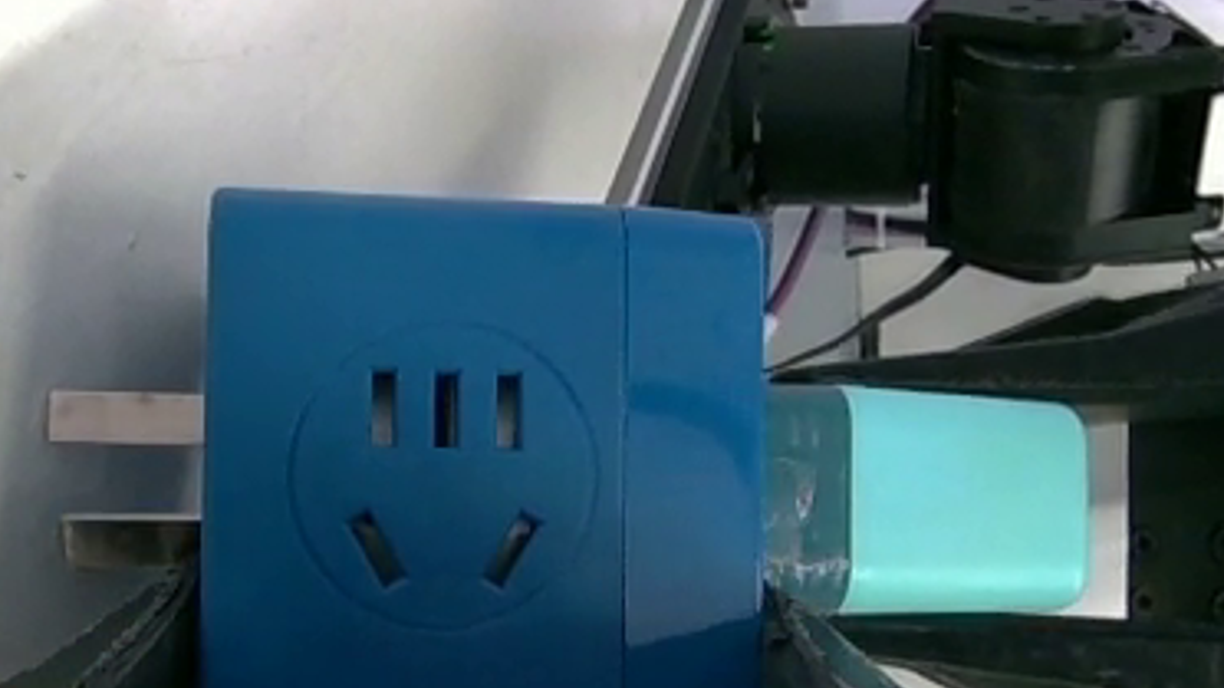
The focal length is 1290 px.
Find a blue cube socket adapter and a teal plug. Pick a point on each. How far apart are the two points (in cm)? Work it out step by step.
Blue cube socket adapter: at (478, 548), depth ≈ 12.9 cm
Teal plug: at (913, 498), depth ≈ 15.0 cm
Offset in the image plane ≈ 5.0 cm
Depth offset = 15.0 − 12.9 = 2.1 cm
Distance = √(offset in the image plane² + depth offset²) = √(5.0² + 2.1²) = 5.4 cm
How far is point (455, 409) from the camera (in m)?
0.13
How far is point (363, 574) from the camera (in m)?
0.13
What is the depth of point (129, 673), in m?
0.11
